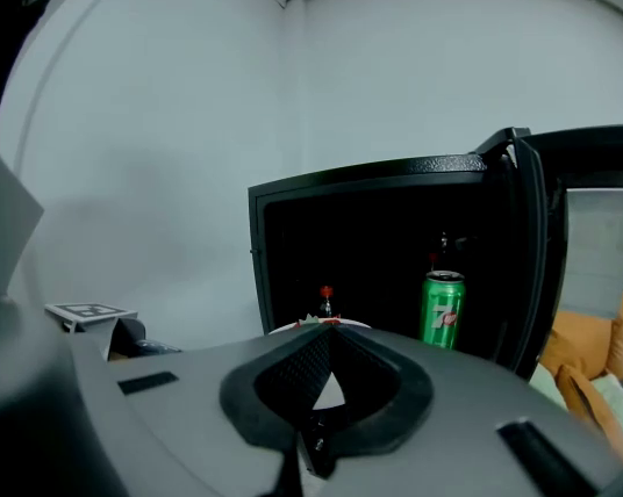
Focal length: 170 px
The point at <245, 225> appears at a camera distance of 24.2 in.
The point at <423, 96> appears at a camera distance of 15.6 in.
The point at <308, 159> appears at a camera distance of 26.1 in.
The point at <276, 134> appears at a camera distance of 26.7 in.
